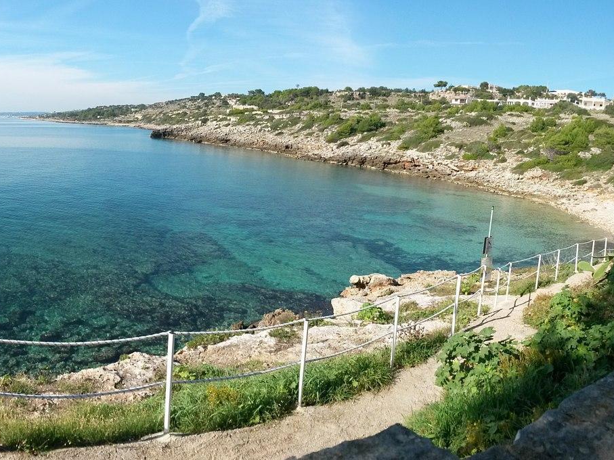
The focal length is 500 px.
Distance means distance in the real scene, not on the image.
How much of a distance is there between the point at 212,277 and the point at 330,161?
53.3 m

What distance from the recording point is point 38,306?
681 inches

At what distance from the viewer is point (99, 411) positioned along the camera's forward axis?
685cm

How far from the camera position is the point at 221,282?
2125cm

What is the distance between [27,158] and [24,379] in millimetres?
67531

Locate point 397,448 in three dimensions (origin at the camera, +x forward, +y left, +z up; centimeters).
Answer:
(357, -64, -156)

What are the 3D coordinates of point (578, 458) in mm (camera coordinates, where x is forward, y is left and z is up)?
(3572, -1904, -1609)

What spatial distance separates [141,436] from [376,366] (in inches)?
155

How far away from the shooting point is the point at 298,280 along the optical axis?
22.1 metres

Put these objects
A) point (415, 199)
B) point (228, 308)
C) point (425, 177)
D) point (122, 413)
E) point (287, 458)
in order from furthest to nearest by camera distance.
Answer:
point (425, 177), point (415, 199), point (228, 308), point (122, 413), point (287, 458)

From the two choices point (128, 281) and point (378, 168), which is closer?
point (128, 281)

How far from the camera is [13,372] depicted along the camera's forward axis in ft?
41.2

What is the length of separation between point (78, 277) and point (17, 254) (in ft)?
16.2

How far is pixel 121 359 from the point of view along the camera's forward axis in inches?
430

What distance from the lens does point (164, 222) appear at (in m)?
32.4

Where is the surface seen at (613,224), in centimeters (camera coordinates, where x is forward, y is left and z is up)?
(3584, -2153, 40)

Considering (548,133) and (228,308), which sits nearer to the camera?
(228,308)

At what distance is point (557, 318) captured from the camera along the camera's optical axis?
29.8ft

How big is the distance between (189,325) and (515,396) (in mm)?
12478

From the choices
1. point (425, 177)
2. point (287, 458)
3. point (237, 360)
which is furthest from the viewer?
point (425, 177)

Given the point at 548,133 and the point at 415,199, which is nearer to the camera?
the point at 415,199

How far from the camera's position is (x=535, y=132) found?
64.7m

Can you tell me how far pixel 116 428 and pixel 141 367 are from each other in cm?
410
